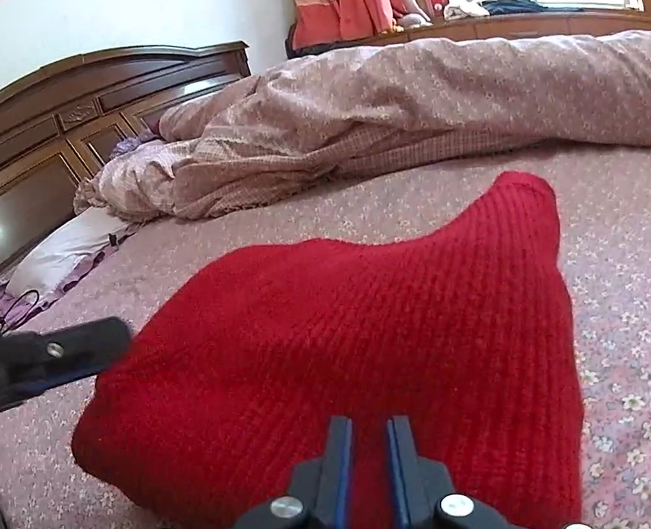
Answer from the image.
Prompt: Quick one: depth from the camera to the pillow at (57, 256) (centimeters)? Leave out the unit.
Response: 75.9

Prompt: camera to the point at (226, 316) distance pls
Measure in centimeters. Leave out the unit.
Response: 19.6

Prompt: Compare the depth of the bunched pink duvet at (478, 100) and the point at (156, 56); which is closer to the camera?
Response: bunched pink duvet at (478, 100)

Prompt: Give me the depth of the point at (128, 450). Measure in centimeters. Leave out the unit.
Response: 13.6

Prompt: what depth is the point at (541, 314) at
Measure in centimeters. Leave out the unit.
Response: 13.4

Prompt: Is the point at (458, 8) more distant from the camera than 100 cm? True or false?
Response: true

